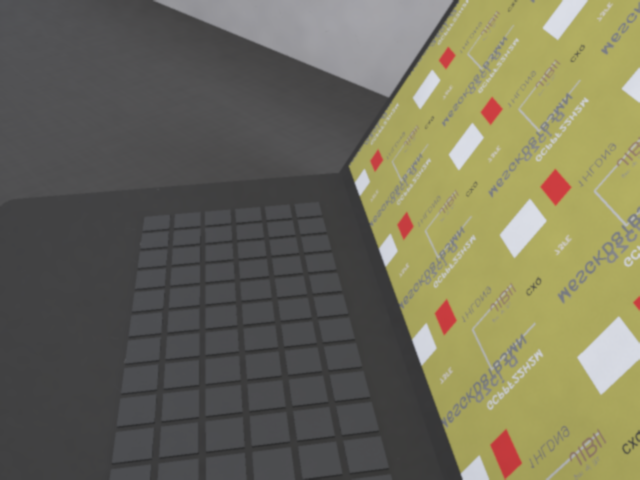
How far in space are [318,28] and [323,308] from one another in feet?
1.240

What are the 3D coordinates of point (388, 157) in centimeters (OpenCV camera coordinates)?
(4.2, -5.0, 41.7)

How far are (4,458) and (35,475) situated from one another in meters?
0.018

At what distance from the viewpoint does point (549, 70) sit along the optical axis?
0.307 metres

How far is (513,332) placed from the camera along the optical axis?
0.870ft

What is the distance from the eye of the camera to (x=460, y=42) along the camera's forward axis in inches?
15.36

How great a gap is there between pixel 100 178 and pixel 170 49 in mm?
276

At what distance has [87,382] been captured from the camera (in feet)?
1.035

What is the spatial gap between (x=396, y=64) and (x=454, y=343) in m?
0.353

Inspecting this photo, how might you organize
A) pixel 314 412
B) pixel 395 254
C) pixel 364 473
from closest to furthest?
pixel 364 473 → pixel 314 412 → pixel 395 254

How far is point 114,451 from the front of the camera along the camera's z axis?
0.282m

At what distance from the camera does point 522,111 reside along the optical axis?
0.313 m

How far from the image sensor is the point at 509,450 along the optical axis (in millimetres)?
245

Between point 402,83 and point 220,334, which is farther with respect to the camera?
point 402,83

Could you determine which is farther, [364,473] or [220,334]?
[220,334]

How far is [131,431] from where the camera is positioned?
0.290 metres

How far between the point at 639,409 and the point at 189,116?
1.506ft

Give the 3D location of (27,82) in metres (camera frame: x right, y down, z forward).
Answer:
(-0.280, -0.151, 0.652)

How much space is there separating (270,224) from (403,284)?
108 mm

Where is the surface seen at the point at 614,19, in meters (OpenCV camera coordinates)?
(0.122, -0.091, 0.281)

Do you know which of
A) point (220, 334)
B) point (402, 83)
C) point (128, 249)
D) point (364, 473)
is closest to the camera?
point (364, 473)

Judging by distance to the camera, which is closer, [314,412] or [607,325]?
[607,325]

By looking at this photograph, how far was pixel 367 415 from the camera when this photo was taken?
29.6 cm
